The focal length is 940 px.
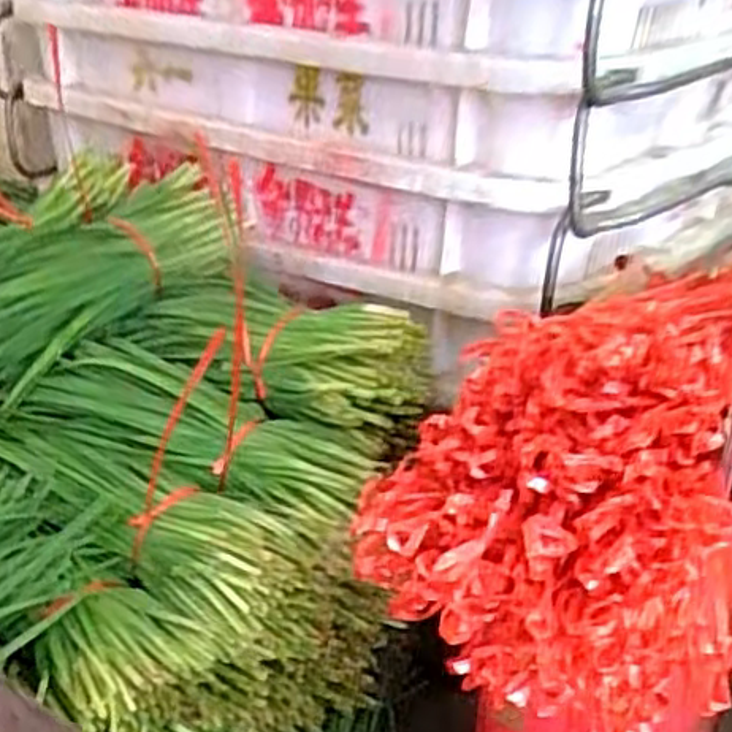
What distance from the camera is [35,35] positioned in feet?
2.988

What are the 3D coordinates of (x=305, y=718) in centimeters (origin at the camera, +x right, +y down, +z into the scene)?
(-4.3, 25.2, 63.4)

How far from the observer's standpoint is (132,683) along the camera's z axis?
51.1cm

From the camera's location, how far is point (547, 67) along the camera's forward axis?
2.723 ft

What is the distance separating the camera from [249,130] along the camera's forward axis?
2.775 feet

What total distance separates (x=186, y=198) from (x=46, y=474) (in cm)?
28.9

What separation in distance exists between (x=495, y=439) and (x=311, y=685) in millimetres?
255

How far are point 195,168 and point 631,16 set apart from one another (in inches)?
13.68

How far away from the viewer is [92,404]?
0.655 meters

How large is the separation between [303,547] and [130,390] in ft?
0.592

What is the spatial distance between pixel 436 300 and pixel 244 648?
31.7 centimetres

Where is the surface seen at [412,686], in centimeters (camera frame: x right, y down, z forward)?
(4.5, 30.9, 86.8)

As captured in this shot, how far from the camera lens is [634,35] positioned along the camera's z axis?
772 mm

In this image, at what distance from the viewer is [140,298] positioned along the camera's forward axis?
0.749 m

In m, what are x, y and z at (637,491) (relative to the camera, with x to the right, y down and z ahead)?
(0.125, 0.062, 0.449)

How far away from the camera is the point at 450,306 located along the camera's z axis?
0.753 m

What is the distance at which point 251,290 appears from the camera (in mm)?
745
